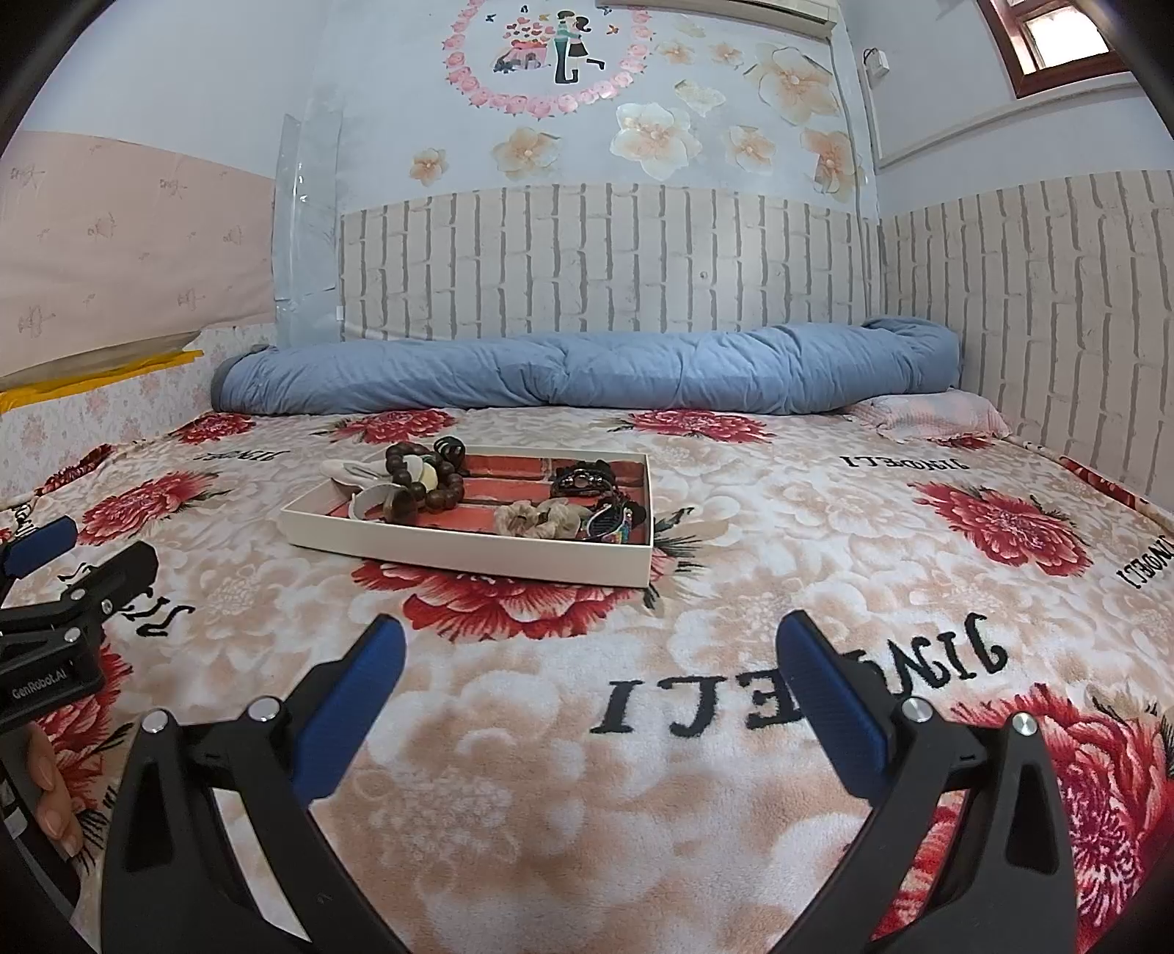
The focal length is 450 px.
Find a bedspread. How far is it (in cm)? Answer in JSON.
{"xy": [588, 770], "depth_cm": 16.9}
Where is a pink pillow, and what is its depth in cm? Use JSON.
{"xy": [943, 415], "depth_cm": 75.6}
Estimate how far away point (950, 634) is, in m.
0.226
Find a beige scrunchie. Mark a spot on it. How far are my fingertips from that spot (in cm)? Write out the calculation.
Where the fingertips would meet: pixel (592, 606), depth ~ 12.9 cm
Beige scrunchie: pixel (548, 521), depth ~ 37.2 cm
Forward = object depth - fingertip depth = 37.2 - 12.9 = 24.3 cm
Right of the fingertips ~ -3.4 cm
Down from the fingertips ~ -0.4 cm
Distance = sqrt(forward**2 + right**2 + down**2) = sqrt(24.3**2 + (-3.4)**2 + (-0.4)**2) = 24.5 cm
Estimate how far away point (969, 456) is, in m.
0.643
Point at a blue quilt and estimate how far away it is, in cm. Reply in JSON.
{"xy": [792, 369], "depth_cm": 88.9}
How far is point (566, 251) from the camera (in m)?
1.227
